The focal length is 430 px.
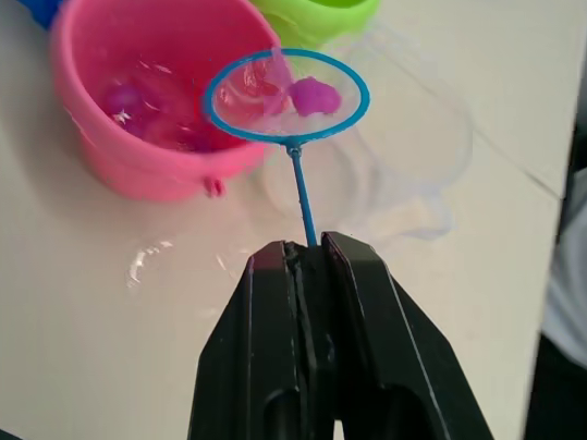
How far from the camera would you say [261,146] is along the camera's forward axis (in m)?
0.201

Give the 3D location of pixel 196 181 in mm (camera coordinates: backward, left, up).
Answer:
(-198, 45, 18)

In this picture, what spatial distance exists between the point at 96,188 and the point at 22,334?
3.40 inches

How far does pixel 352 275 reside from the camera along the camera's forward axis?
0.070 meters

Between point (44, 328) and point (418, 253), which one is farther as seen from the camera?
point (418, 253)

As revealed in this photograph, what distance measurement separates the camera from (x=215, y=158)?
0.191 m

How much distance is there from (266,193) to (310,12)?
0.379 feet

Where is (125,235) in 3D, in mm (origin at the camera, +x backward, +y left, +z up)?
(-244, 97, -9)

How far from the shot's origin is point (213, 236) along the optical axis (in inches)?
10.50

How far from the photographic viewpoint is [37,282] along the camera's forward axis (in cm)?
21.8

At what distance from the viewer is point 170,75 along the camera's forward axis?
25.8 centimetres

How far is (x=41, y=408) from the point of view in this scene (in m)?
0.205

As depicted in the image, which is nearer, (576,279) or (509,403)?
(509,403)

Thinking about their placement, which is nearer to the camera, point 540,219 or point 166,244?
point 166,244

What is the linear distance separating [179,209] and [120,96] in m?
0.075

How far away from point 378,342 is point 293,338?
12 millimetres

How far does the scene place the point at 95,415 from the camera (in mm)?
213
